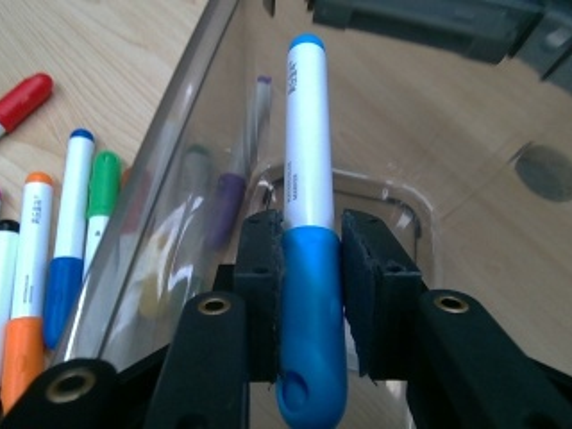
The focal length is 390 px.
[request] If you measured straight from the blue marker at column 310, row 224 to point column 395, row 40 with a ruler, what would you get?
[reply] 13 cm
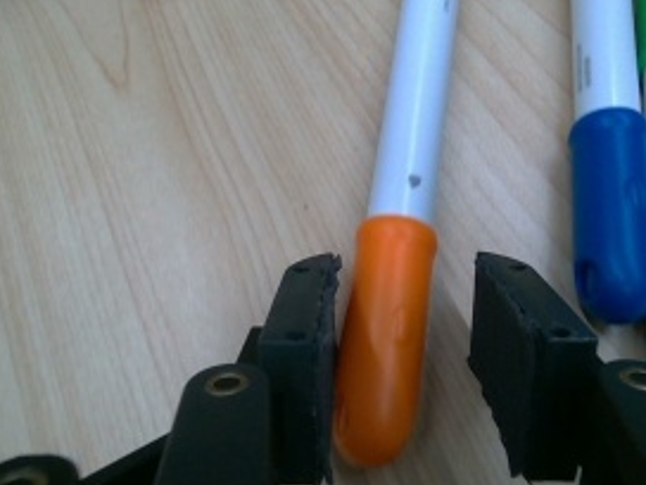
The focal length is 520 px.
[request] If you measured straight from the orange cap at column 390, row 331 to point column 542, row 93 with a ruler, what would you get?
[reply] 9 cm
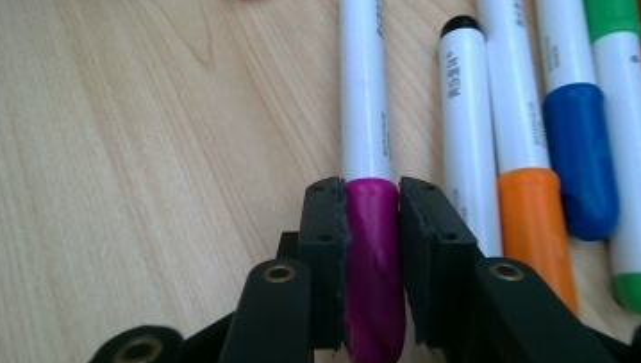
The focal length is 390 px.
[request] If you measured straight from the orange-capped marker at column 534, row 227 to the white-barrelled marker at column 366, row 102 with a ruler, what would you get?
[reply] 6 cm
